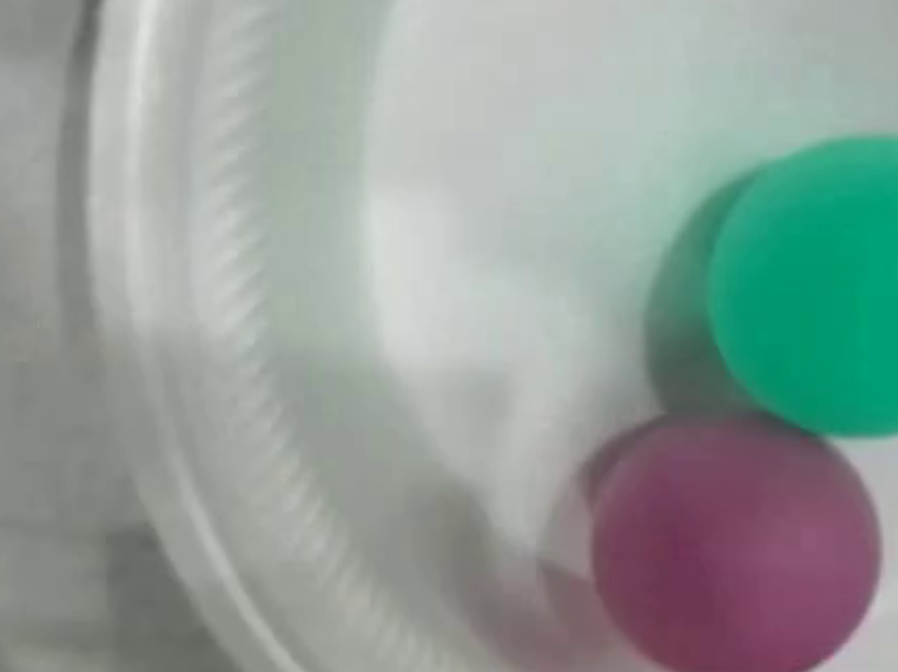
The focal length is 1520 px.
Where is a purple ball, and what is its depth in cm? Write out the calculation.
Location: (735, 551)
Edge pixels: (590, 554), (880, 544)
Size in the image = √((880 − 590)² + (554 − 544)²) = 290 px
Physical size ≈ 3.9 cm
Distance = focal length × physical size / size in the image = 1520 × 3.9 / 290 = 20.4 cm
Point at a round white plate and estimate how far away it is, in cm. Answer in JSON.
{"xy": [205, 418], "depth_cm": 19.3}
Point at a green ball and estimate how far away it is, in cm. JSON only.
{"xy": [872, 284], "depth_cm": 19.8}
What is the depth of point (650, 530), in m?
0.209
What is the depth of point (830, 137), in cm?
21.2
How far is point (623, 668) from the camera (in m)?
0.242
